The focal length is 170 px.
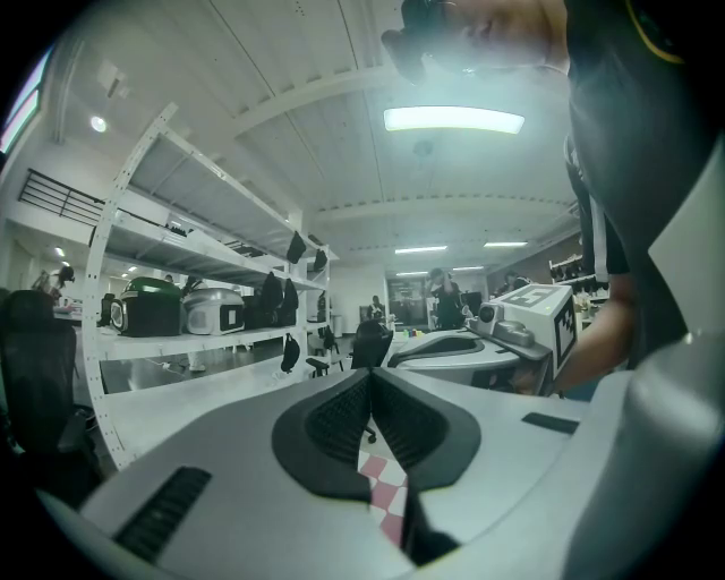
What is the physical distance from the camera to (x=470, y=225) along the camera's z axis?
11.004ft

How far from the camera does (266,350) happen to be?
361.2cm

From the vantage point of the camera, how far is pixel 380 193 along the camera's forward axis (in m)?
2.48

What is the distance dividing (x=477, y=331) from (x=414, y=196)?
289.3cm

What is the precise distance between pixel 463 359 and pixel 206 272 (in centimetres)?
159.8

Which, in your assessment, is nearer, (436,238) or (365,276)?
(436,238)

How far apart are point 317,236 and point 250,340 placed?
9.987 ft

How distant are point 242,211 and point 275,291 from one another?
2.091ft

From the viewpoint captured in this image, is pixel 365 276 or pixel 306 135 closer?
pixel 306 135

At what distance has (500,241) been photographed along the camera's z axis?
341.4 centimetres

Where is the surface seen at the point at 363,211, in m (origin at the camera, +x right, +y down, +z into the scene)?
(0.003, -1.315, 2.801)

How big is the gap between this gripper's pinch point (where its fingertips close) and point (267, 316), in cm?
142.1

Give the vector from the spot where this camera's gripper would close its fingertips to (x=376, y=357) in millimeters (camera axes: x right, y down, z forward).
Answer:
(102, 507, 1200)

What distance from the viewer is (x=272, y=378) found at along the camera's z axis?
3.709 feet

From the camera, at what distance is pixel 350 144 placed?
5.182 feet

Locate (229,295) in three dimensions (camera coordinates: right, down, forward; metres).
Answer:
(-0.784, 0.045, 0.859)

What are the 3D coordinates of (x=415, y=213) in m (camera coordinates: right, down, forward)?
(0.896, -1.271, 2.736)

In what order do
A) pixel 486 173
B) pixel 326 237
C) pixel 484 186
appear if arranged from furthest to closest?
pixel 326 237 → pixel 484 186 → pixel 486 173

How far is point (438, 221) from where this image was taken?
10.606 ft

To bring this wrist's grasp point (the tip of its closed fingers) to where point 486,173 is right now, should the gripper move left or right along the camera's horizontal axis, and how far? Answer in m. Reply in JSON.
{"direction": "right", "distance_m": 1.736}

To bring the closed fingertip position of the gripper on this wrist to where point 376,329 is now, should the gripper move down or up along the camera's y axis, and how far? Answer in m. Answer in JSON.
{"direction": "down", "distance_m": 0.275}

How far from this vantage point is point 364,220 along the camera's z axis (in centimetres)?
318.0

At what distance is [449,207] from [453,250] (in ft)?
9.13

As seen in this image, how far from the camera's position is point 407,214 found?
9.383ft

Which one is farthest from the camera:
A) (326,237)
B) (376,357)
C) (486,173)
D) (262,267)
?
(326,237)

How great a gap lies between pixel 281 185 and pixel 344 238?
2183mm

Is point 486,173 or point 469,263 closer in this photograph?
point 486,173
